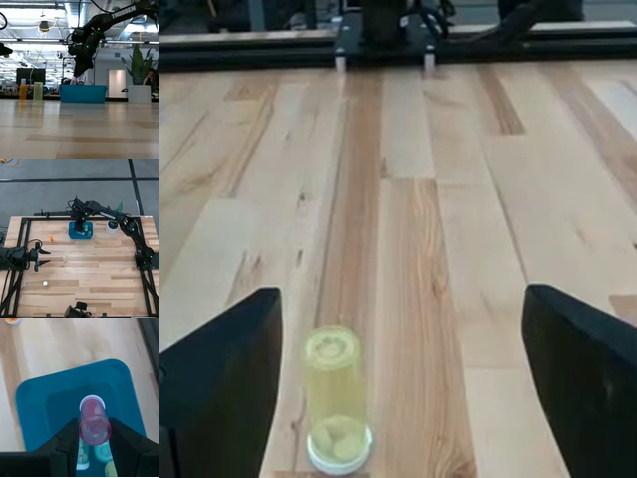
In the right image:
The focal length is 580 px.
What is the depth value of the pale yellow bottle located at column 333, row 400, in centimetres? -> 22.6
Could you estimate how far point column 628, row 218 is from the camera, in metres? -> 0.418
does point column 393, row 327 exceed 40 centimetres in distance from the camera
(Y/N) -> N
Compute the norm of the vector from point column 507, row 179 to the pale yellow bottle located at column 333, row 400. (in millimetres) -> 289
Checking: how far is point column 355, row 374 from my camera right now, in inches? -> 8.9
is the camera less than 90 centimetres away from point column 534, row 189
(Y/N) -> Y
